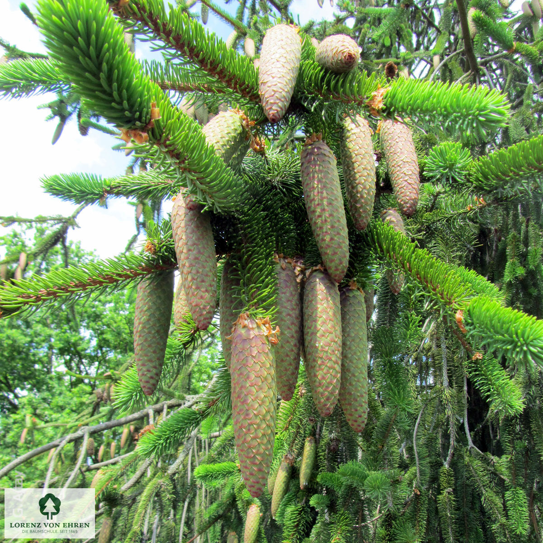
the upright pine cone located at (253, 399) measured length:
12.5 cm
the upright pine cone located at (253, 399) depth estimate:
35.3 cm
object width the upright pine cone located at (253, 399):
3.0 cm
